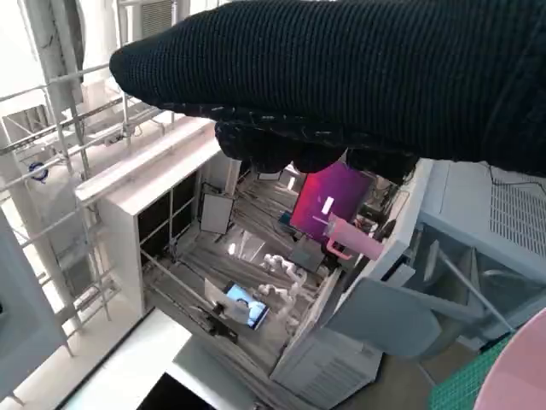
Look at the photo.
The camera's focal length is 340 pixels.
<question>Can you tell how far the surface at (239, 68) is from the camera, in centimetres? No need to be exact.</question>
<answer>approx. 7 cm</answer>
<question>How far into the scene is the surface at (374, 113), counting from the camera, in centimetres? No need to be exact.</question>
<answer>approx. 6 cm</answer>
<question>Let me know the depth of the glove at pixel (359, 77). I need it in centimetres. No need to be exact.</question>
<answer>approx. 6 cm</answer>
